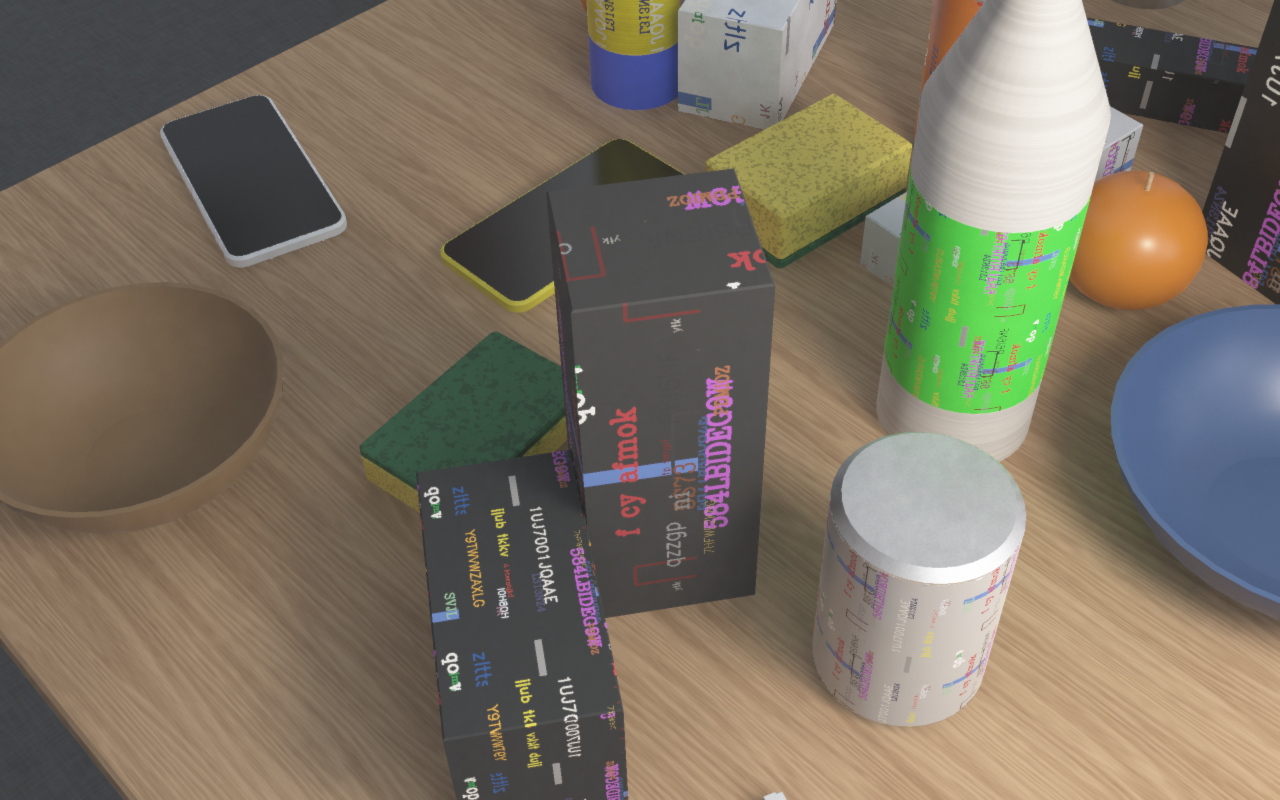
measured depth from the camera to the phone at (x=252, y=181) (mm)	853
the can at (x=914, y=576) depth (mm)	530
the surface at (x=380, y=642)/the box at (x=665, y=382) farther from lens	surface at (x=380, y=642)
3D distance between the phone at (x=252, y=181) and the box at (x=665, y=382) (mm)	409
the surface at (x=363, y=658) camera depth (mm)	637
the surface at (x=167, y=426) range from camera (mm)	727
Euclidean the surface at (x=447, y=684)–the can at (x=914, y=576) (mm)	177
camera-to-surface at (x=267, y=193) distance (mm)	845
